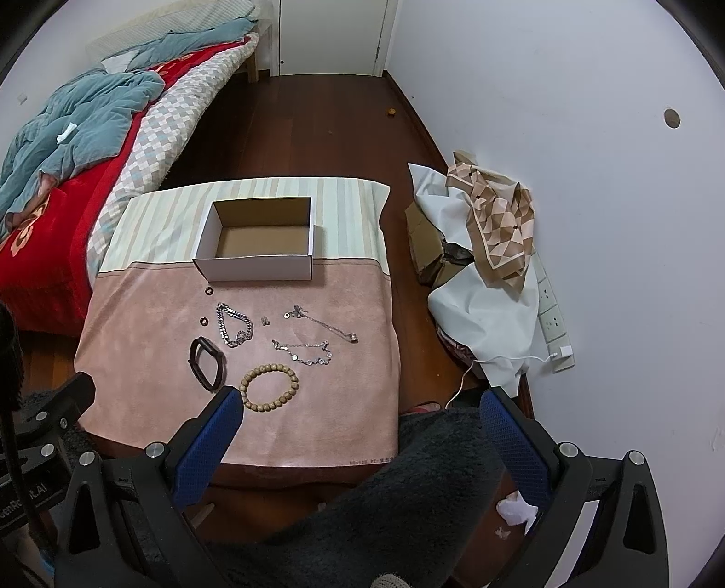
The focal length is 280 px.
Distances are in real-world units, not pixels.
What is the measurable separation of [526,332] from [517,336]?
1.22 inches

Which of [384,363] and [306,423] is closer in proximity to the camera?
[306,423]

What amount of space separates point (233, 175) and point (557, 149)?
128.3 cm

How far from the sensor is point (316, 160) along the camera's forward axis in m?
1.250

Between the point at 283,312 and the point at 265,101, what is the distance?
180.6 centimetres

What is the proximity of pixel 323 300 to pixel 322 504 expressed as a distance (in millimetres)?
582

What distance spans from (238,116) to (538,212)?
1711 mm

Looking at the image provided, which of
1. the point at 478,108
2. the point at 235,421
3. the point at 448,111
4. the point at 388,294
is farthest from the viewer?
the point at 448,111

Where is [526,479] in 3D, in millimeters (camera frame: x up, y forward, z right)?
(-56, 63, 51)

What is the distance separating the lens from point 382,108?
1.600 metres

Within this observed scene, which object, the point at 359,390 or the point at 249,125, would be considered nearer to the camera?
the point at 359,390

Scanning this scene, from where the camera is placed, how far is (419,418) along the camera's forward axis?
393 millimetres

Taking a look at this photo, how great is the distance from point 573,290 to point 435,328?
18.60 inches

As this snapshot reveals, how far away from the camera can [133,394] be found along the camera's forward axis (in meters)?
0.316

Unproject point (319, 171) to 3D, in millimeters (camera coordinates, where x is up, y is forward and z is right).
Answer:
(565, 1212, -194)

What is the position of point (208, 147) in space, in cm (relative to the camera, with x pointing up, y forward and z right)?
(81.2, 122.9, -83.4)

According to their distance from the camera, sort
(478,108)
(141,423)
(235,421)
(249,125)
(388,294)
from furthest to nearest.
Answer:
(249,125) → (478,108) → (388,294) → (141,423) → (235,421)

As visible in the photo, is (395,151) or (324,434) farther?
(395,151)

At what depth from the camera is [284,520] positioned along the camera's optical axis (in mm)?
603

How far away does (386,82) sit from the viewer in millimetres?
1869

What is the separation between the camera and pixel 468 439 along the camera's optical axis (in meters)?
0.286

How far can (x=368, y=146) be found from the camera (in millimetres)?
1356

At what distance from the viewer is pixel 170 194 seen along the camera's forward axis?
501mm
